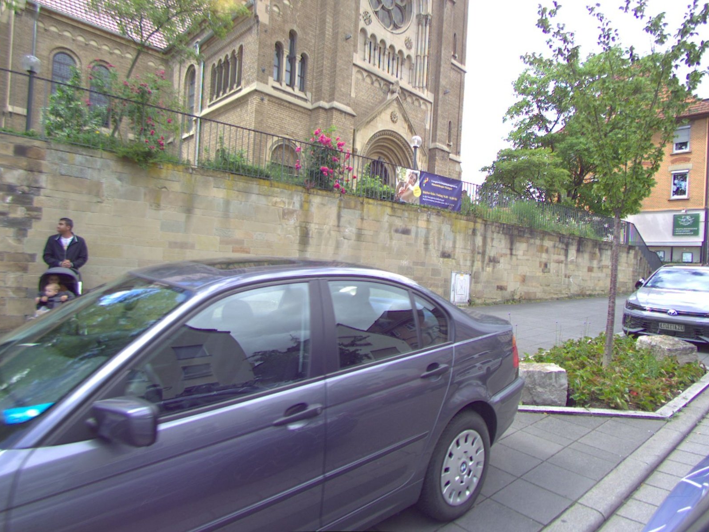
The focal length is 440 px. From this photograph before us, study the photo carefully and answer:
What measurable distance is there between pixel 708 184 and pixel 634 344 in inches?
1226

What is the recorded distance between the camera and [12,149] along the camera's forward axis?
6.43m

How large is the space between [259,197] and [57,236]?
11.6ft

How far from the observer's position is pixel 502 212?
13648 mm

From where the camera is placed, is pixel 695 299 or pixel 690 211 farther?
pixel 690 211

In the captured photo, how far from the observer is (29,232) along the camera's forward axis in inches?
258

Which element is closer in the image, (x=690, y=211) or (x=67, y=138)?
(x=67, y=138)

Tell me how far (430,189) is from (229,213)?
18.4ft

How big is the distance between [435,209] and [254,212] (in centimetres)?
509

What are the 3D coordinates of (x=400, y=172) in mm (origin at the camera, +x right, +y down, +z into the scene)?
(1163, -2280, 11170)

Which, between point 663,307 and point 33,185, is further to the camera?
point 663,307

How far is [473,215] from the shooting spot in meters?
12.4

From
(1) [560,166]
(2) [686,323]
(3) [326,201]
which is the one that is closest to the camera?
(2) [686,323]

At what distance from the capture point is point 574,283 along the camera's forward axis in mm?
15760

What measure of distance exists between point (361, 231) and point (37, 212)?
6.26 meters

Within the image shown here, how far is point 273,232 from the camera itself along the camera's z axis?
8.99 metres

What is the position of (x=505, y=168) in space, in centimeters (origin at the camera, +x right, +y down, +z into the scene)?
(804, -502, 2367)

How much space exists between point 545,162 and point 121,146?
69.6 ft

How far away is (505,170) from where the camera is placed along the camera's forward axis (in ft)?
78.4

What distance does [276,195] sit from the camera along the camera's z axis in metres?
8.99

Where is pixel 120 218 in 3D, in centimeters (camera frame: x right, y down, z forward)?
(-395, -77, 731)

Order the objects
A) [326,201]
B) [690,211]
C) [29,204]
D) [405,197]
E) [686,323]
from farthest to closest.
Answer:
[690,211] → [405,197] → [326,201] → [686,323] → [29,204]

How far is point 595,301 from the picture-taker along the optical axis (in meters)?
14.4
